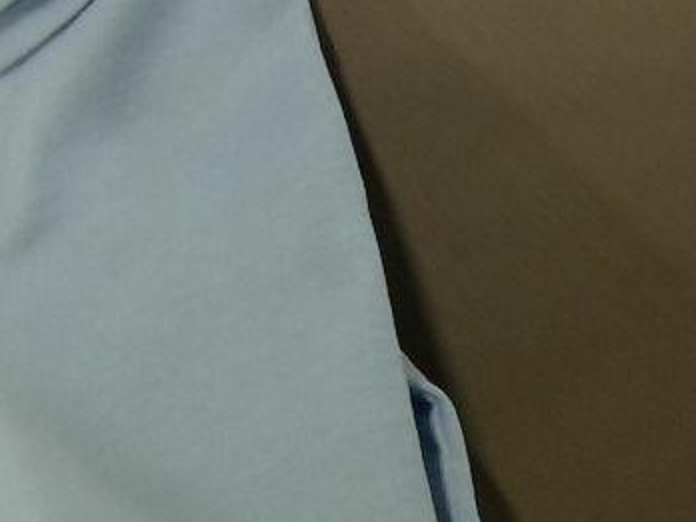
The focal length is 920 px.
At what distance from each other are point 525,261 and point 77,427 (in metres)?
0.13

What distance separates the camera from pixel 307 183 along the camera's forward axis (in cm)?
24.9

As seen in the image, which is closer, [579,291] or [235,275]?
[579,291]

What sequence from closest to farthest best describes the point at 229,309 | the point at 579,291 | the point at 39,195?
the point at 579,291 < the point at 229,309 < the point at 39,195

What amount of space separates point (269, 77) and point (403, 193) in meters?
0.05

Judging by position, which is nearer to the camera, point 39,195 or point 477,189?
point 477,189

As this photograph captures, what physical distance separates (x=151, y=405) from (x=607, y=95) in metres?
0.14

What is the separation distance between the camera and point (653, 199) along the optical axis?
0.729 feet

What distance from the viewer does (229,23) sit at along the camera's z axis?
0.26 m

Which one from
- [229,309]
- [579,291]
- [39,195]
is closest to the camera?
[579,291]

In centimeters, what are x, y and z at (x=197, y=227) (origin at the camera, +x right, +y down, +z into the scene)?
(-4.1, -0.9, 25.8)

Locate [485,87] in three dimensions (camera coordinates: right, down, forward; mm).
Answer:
(35, -45, 236)

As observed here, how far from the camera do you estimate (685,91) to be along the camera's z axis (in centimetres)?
22.1

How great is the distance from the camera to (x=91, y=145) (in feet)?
0.88

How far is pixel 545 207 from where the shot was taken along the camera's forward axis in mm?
231

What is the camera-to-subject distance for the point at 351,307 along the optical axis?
0.776 ft

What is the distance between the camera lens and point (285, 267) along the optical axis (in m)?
0.25

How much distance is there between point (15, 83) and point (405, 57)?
0.12m

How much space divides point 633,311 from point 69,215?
158 millimetres

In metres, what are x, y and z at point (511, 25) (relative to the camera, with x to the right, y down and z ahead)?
(0.042, -0.060, 0.235)

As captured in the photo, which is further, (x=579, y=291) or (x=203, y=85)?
(x=203, y=85)

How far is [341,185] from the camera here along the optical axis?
0.805 feet

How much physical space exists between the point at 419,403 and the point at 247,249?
6.4 cm
